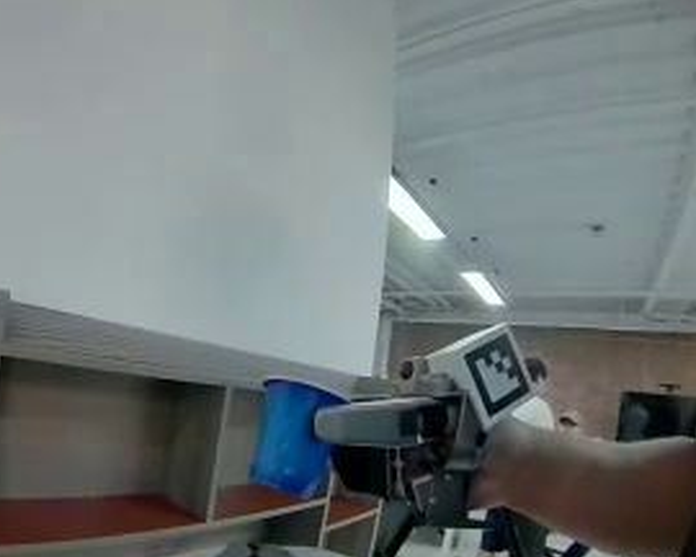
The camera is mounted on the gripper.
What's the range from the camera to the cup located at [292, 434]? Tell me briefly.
Around 25.3 centimetres.
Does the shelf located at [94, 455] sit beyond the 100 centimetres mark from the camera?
no
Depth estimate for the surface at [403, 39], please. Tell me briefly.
Looks like 185.4 centimetres.
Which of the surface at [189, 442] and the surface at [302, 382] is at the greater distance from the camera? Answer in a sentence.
It would be the surface at [189, 442].
